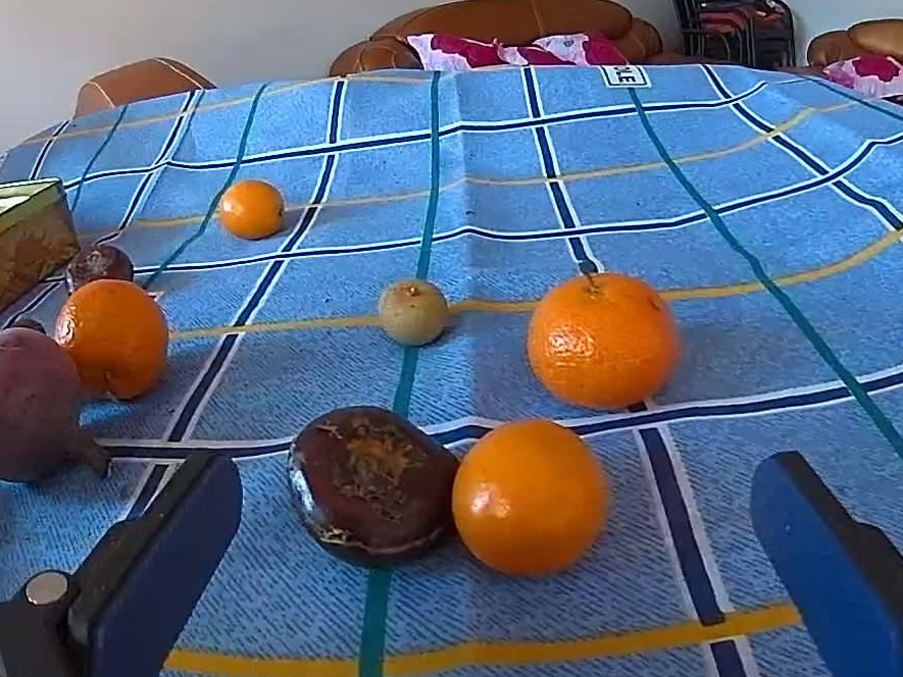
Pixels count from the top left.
Operator: Is the orange seen at [531, 498] narrow enough to grasp if the fingers open to 7 cm?
Robot: Yes
Operator: Compared with the dark chestnut-like fruit seen at [369, 484], is the orange seen at [531, 498] further right or left in the photo?
Robot: Right
